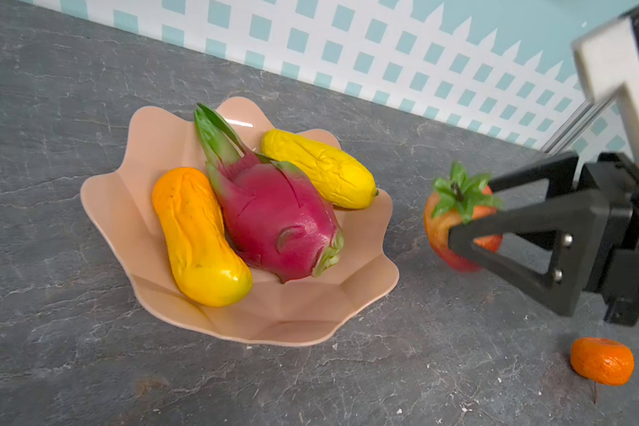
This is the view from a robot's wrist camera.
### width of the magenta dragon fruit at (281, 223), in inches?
2.7

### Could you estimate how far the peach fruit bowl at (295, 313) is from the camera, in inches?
11.2

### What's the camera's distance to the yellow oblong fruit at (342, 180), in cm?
32.4

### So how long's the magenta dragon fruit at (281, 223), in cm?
17.6

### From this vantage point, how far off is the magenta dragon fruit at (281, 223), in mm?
264

